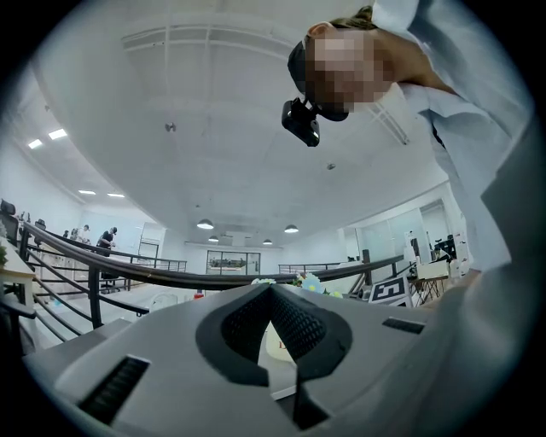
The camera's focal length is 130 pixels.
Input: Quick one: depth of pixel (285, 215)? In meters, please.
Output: Roughly 6.419 m.
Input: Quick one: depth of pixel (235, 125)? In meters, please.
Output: Roughly 2.250 m.
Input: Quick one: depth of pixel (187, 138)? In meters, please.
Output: Roughly 2.360 m.
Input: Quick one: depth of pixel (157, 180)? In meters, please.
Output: Roughly 2.658 m.
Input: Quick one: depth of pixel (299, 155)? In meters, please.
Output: Roughly 3.100 m.
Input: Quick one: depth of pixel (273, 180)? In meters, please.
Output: Roughly 4.048 m.
